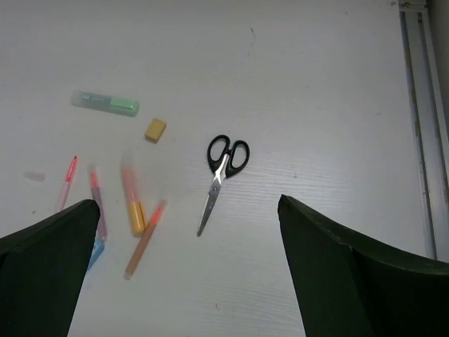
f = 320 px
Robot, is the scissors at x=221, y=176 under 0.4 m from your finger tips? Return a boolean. True
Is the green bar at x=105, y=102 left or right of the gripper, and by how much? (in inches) Left by 5.8 in.
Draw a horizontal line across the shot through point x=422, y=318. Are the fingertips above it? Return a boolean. True.
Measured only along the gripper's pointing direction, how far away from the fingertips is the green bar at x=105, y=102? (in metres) 0.331 m.
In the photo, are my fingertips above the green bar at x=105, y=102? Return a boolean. False.
